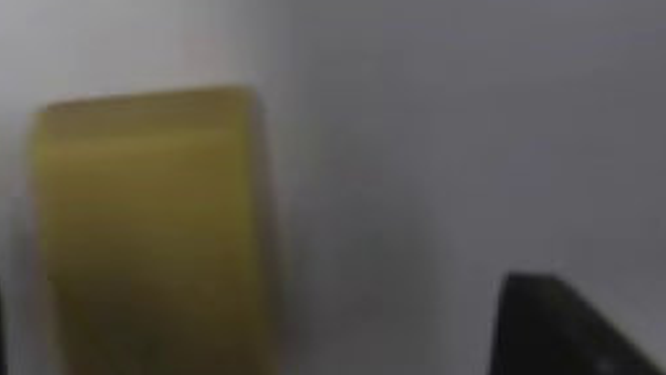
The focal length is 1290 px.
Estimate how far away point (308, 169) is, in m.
0.14
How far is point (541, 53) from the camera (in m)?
0.13
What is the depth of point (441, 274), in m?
0.14
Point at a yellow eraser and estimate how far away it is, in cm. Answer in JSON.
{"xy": [148, 182], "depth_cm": 12.6}
